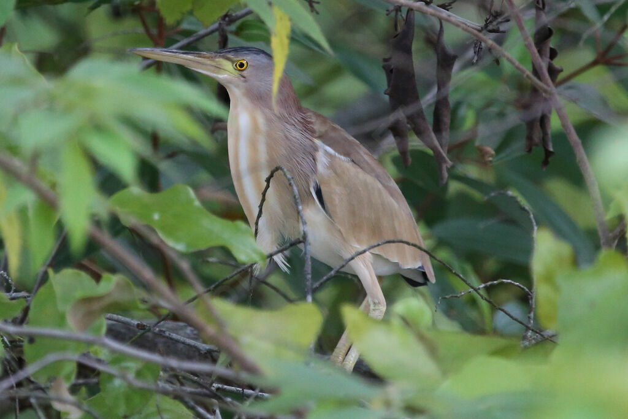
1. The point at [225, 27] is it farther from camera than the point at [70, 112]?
yes
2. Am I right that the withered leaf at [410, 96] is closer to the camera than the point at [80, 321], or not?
no
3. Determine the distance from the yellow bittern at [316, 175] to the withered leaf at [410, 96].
10.5cm
